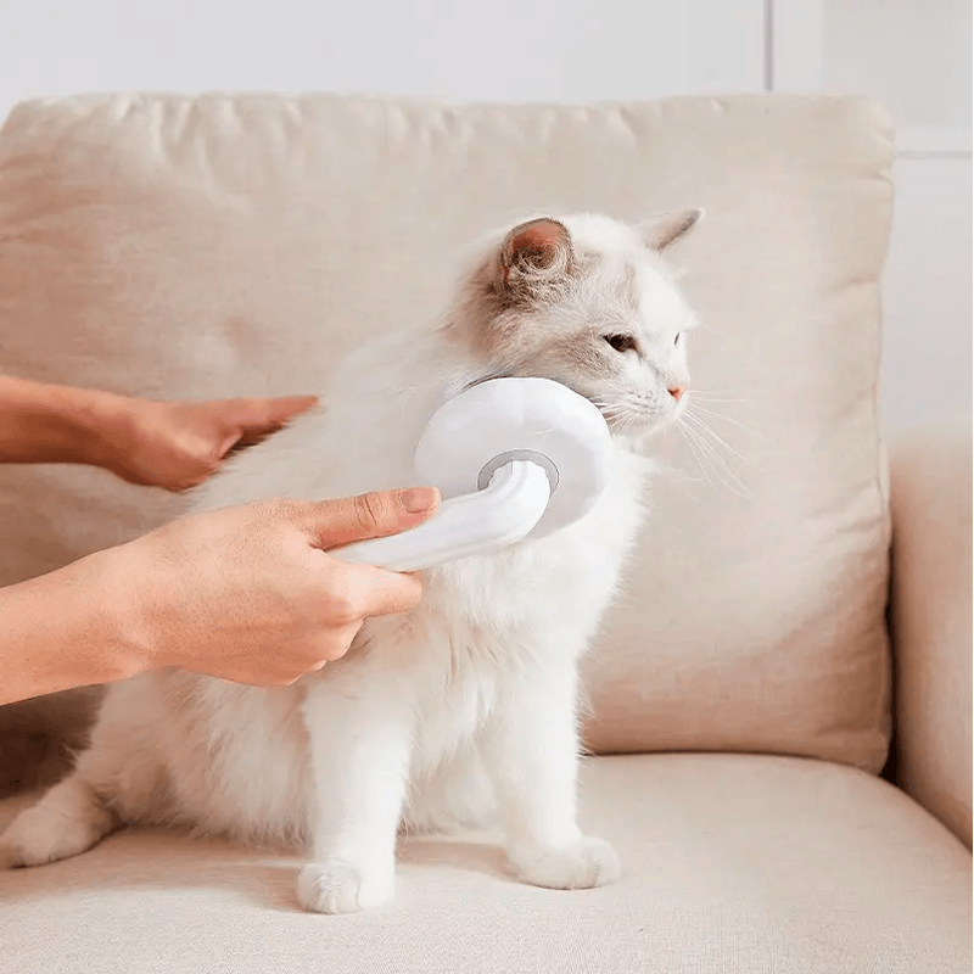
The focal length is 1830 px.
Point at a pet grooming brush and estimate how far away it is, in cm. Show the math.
Pixel: (498, 471)
Opposite edges: (352, 561), (595, 408)
Apparent span = √((595 − 352)² + (561 − 408)²) = 287 px
Real span ≈ 13.0 cm
Distance = focal length × real span / apparent span = 1830 × 13.0 / 287 = 82.9 cm
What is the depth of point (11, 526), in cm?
112.2
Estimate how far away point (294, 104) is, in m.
1.16
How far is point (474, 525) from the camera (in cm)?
80.3
